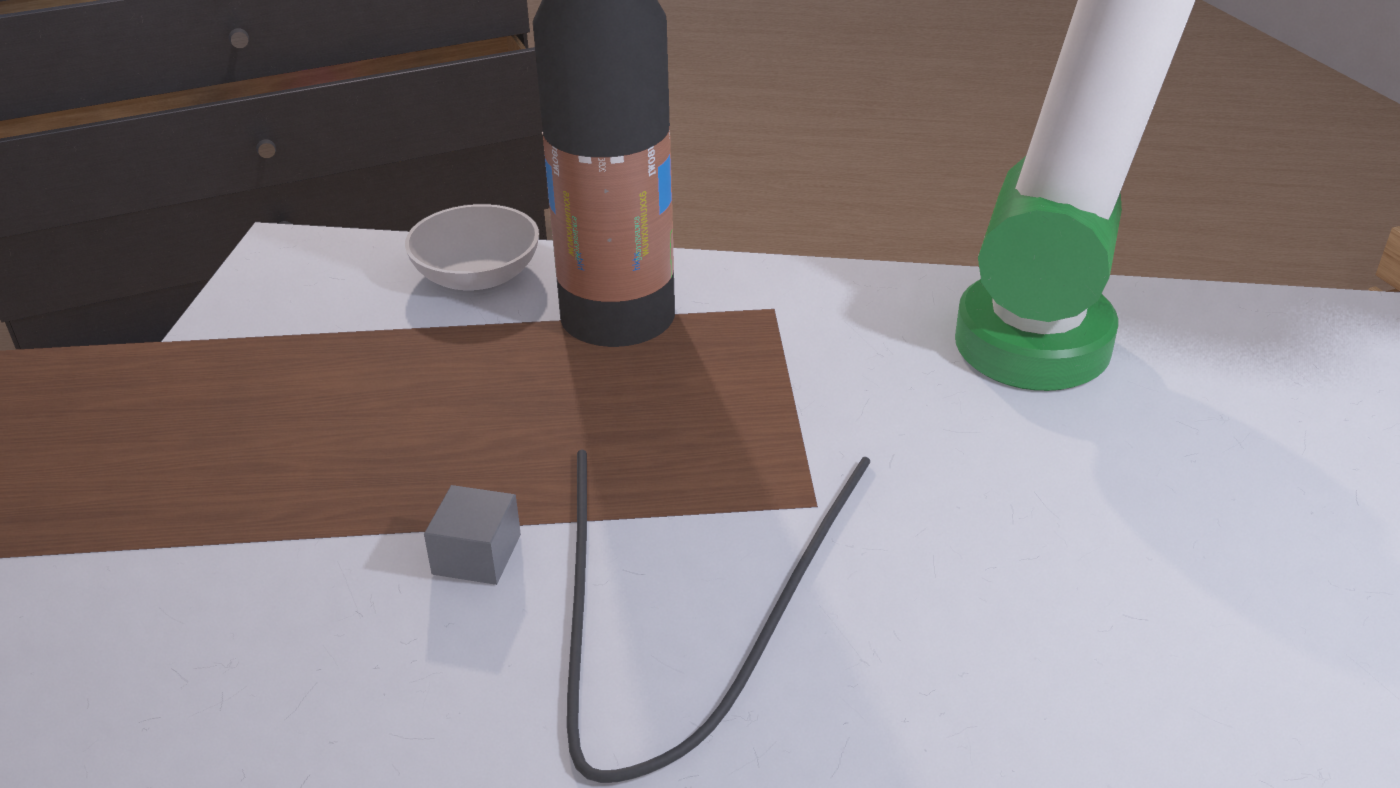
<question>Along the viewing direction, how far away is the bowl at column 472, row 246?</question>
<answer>108.3 cm</answer>
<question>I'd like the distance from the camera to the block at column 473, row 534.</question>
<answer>77.2 cm</answer>
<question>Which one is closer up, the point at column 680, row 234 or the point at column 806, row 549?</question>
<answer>The point at column 806, row 549</answer>
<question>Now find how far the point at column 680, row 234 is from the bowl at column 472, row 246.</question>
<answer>173.5 cm</answer>
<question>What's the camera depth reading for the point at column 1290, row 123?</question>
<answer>316.8 cm</answer>
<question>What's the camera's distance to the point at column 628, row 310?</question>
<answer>96.1 cm</answer>
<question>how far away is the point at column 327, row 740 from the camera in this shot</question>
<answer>70.1 cm</answer>
